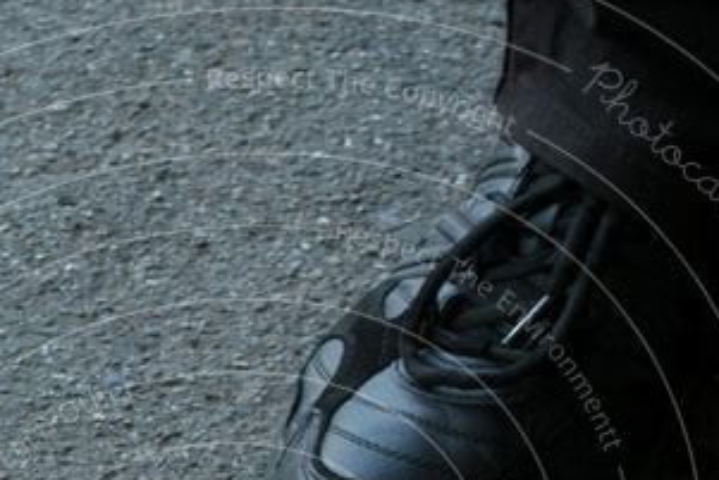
Operator: I want to know how far the black shoelace is from the camera. In metres, please.
Robot: 1.203
Operator: Find the distance between the cuff of trousers at <667, 146> and the black shoelace at <502, 290>. In metres, please.
Robot: 0.068
Operator: Camera-to-black leather shoe range in metres?
Robot: 1.184
